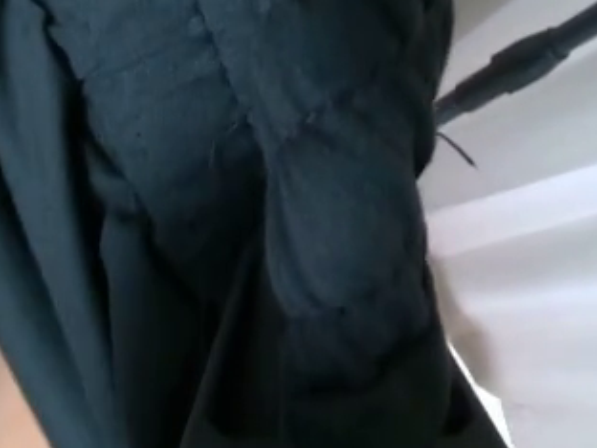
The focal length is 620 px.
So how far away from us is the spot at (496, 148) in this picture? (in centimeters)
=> 96.2 cm
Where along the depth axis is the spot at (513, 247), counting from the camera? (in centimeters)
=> 107.4 cm
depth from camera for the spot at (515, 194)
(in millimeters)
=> 992 mm
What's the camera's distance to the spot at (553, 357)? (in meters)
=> 1.191 m
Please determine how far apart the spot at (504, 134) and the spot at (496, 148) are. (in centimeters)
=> 2.7 cm
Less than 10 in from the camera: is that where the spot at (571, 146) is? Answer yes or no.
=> no
